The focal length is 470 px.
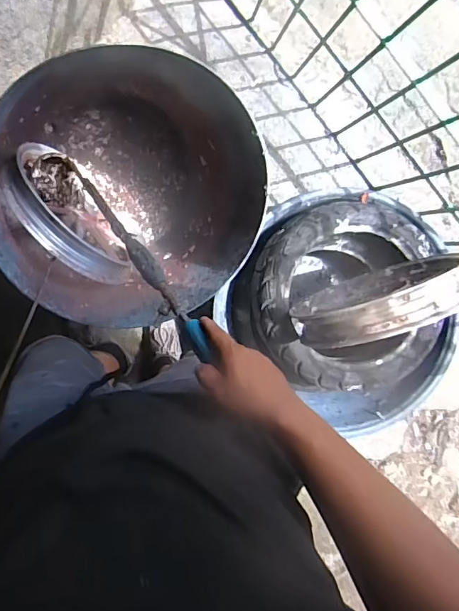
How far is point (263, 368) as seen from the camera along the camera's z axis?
0.540m

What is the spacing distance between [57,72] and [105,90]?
0.407 ft

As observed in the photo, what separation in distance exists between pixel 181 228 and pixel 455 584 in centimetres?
92.4

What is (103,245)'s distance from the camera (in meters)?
1.051

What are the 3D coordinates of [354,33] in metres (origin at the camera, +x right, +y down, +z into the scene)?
(0.376, -0.851, 1.477)

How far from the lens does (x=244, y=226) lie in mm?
952

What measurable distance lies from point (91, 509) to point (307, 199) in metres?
1.048

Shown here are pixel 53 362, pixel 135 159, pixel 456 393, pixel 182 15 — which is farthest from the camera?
pixel 456 393

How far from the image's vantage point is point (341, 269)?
1.458 m

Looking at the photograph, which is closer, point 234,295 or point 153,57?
point 153,57

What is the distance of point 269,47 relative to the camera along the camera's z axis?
4.688ft

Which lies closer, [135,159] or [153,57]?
[153,57]

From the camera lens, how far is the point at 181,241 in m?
1.167

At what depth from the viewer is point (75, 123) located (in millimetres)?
1119

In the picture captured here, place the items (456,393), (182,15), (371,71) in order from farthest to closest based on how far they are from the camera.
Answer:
(456,393) > (371,71) > (182,15)

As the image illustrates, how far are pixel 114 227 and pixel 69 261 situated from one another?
0.210 m

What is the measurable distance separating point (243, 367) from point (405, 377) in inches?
37.47

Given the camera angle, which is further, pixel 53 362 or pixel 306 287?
pixel 306 287

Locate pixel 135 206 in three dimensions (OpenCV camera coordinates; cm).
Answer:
(-25.6, -26.9, 120.6)

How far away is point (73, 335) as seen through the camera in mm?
1260

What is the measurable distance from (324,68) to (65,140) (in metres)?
0.877

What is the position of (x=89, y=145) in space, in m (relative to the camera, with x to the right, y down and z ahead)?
(-0.370, -0.424, 1.149)

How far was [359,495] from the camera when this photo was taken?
0.467 m
